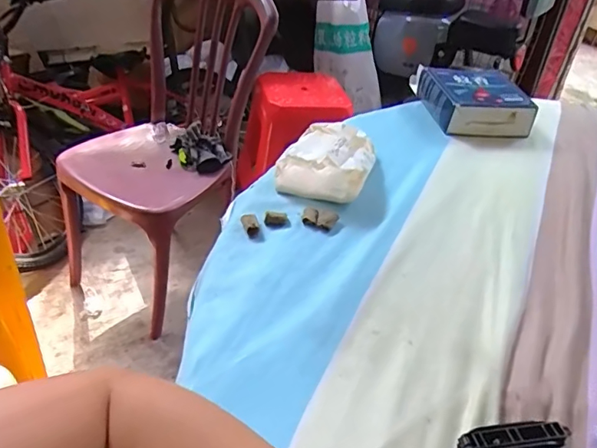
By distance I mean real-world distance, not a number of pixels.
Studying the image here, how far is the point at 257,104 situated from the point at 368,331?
141.8 centimetres

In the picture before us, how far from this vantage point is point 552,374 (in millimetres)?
416

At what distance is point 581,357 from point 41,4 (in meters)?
2.012

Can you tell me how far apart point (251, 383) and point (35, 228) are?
65.48 inches

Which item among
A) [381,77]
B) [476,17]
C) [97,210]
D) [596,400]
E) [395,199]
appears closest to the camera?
[596,400]

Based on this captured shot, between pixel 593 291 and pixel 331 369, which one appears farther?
pixel 593 291

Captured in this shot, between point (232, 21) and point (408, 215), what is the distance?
1.019 m

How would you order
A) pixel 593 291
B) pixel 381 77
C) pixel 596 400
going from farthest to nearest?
pixel 381 77
pixel 593 291
pixel 596 400

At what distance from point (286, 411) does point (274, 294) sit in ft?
0.394

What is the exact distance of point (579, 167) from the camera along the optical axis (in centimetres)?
71.3

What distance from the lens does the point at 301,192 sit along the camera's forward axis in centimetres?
58.3

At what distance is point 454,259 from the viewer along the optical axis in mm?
525

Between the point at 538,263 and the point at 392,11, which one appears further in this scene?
the point at 392,11

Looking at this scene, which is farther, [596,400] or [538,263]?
[538,263]

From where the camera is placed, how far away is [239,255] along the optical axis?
1.665ft

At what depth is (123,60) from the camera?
7.321 ft

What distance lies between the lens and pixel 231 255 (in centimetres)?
50.8

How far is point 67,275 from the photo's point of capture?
1.643 meters

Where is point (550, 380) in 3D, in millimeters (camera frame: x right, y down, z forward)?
(208, 129, 411)

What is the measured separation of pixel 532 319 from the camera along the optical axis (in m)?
0.466

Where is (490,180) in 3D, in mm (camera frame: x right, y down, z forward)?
(256, -58, 662)

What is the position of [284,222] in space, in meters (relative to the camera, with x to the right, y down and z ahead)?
(-0.016, -0.001, 0.548)

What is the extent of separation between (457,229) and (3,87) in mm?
1788
